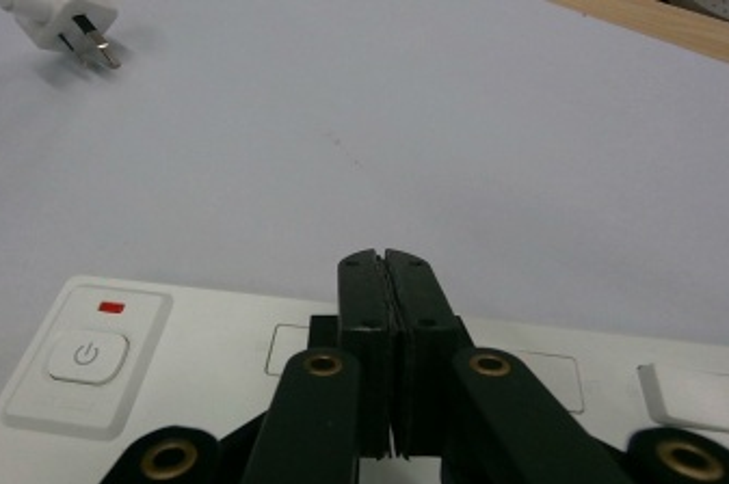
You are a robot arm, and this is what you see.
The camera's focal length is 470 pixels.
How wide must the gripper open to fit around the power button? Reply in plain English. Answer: 1.8 centimetres or so.
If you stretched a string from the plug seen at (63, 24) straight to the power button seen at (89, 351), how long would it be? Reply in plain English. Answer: roughly 17.6 centimetres
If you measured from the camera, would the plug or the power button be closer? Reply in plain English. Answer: The power button, by the look of it.
